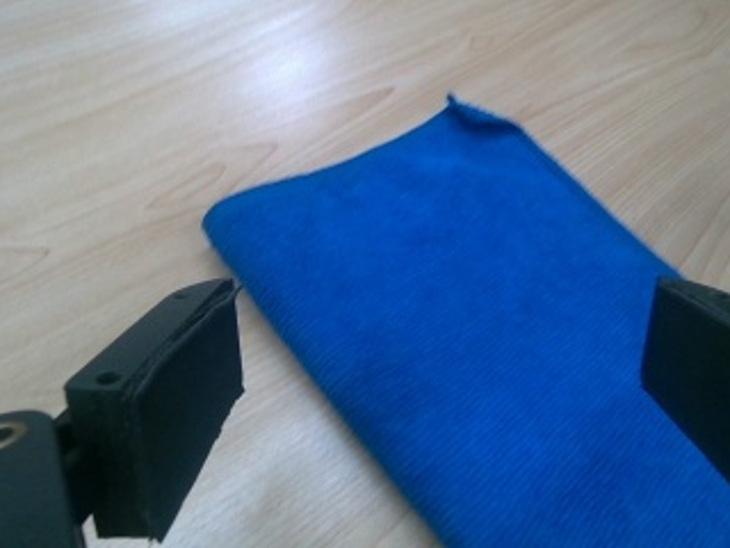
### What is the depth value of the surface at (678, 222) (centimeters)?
22.2 centimeters.

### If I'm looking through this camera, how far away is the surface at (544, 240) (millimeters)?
I'd say 201 millimeters.

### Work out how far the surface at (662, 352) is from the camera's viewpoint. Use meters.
It's roughly 0.088 meters from the lens.

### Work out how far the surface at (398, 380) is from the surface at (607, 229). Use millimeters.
They're about 115 millimeters apart.

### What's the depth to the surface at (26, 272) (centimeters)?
I'd say 18.1 centimeters.

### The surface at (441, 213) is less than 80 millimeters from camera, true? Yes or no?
no

